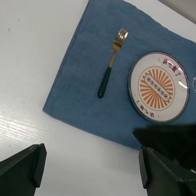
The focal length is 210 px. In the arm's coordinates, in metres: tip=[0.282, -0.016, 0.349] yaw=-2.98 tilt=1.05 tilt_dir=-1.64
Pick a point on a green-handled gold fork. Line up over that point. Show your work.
Green-handled gold fork: at (110, 67)
Where the gripper would land: (40, 151)
Error right in the picture ≈ 0.160 m
Error up in the picture ≈ 0.213 m
Picture right, in the arm's axes = (cos(yaw), sin(yaw)) = (cos(-2.98), sin(-2.98)) = (-0.987, -0.161)
Picture up, in the arm's axes = (-sin(yaw), cos(yaw)) = (0.161, -0.987)
Move = error right × picture right + error up × picture up = 0.160 × (-0.987, -0.161) + 0.213 × (0.161, -0.987) = (-0.124, -0.236) m
New position = tip + move = (0.282, -0.016) + (-0.124, -0.236) = (0.158, -0.252) m
Distance to move = √((-0.124)² + (-0.236)²) = 0.267 m
Lined up already (within 0.02 m)? 0.267 ≥ 0.02, so no
